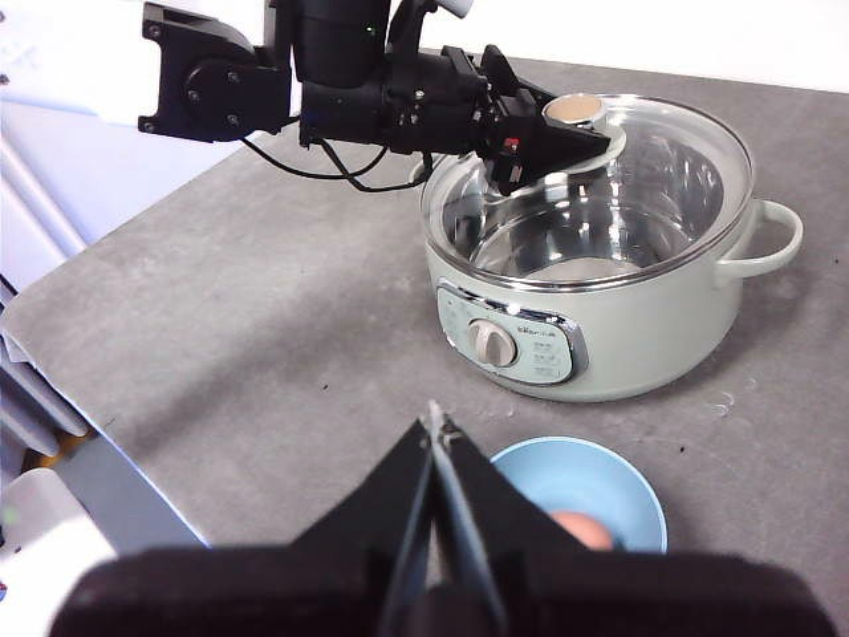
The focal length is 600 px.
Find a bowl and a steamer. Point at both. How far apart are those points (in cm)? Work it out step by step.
Bowl: pixel (531, 469), depth ≈ 40.1 cm
Steamer: pixel (597, 332), depth ≈ 38.9 cm
Gap across the image ≈ 10.1 cm
Depth gap = 40.1 − 38.9 = 1.2 cm
Distance = √(gap across the image² + depth gap²) = √(10.1² + 1.2²) = 10.2 cm
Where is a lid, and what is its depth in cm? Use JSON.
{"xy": [652, 159], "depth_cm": 49.1}
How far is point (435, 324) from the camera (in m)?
0.57
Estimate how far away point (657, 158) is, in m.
0.49
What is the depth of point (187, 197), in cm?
86.1
